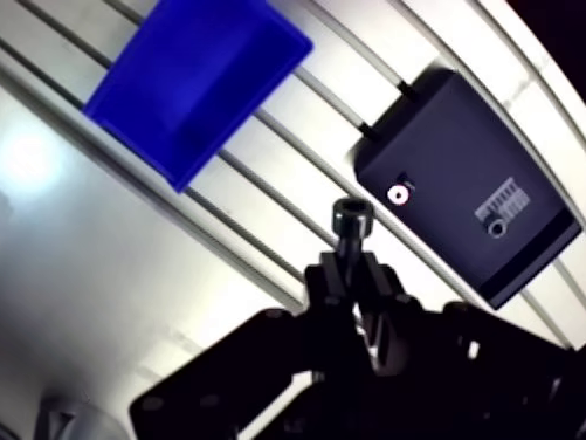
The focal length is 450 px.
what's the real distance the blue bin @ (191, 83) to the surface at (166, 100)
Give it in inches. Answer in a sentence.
The real-world distance between the blue bin @ (191, 83) and the surface at (166, 100) is approximately 1.1 inches.
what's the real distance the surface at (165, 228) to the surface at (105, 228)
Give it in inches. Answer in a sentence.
The real-world distance between the surface at (165, 228) and the surface at (105, 228) is approximately 2.5 inches.
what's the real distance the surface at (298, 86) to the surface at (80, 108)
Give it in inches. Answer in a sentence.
The real-world distance between the surface at (298, 86) and the surface at (80, 108) is approximately 8.2 inches.
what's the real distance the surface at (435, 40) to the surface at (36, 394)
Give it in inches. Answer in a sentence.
The real-world distance between the surface at (435, 40) and the surface at (36, 394) is approximately 26.8 inches.
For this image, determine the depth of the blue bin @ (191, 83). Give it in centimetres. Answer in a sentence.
From where the picture was taken, the blue bin @ (191, 83) is about 36.5 centimetres away.
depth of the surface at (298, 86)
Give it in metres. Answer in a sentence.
The range from the camera to the surface at (298, 86) is 0.367 metres.
